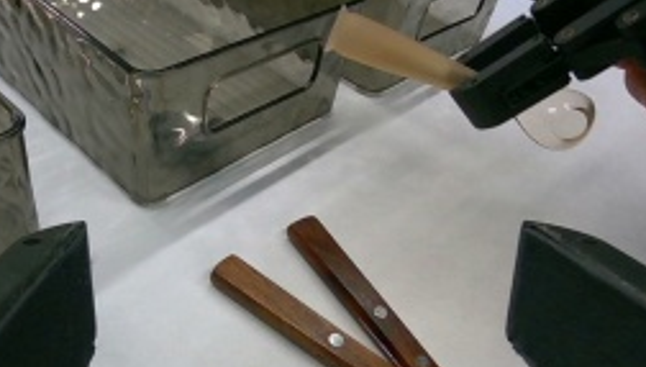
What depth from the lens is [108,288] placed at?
0.751 feet

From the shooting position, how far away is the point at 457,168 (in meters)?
0.345

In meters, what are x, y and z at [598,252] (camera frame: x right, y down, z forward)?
(0.039, 0.010, 0.084)

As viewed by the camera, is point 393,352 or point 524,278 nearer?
point 524,278

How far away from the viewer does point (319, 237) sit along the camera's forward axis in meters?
0.266

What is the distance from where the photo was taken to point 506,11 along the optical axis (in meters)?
0.533

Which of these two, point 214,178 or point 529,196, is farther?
point 529,196

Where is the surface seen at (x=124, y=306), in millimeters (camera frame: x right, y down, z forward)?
(-84, 52, 224)

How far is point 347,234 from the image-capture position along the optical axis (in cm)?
28.4

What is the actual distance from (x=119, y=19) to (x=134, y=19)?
0.011 meters

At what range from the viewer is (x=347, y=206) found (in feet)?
0.981

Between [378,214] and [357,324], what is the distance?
0.240ft

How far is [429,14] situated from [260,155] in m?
0.153

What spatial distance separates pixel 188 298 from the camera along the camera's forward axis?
0.769ft

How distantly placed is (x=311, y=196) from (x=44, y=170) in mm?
140

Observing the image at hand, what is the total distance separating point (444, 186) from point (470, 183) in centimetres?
1.7

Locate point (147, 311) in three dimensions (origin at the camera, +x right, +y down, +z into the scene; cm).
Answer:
(-7.4, 5.4, 22.5)

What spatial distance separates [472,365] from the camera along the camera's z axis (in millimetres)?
240

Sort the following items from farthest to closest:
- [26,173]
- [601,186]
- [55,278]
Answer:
1. [601,186]
2. [26,173]
3. [55,278]

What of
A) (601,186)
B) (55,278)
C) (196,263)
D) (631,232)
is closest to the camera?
(55,278)

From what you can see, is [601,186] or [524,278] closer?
[524,278]

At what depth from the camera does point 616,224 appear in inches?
13.15

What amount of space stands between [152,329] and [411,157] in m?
0.189
